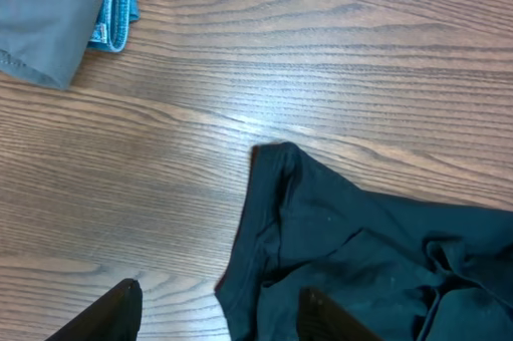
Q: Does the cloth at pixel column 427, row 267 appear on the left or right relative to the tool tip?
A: Right.
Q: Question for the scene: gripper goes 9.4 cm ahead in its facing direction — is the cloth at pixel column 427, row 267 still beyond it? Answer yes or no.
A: Yes.
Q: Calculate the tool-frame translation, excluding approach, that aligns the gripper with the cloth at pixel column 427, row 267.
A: 21.0 cm right, 15.2 cm down.
